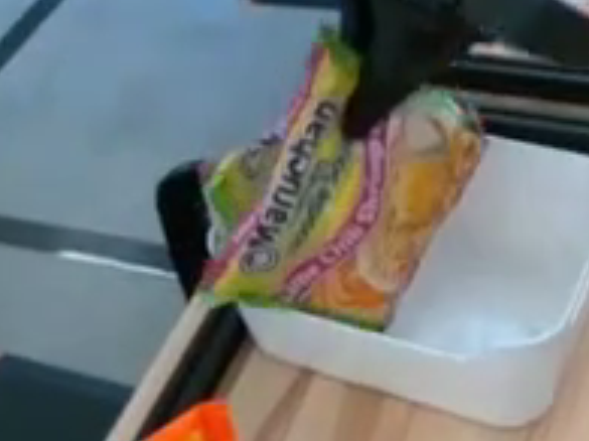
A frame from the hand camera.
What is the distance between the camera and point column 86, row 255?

185.0 centimeters

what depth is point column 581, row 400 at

51.0 centimeters

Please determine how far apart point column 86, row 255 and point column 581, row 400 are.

144.4 centimeters

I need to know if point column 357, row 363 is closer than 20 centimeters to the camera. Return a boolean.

False

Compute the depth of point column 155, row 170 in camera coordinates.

200.5 centimeters

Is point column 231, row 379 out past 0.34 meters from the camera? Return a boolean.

True

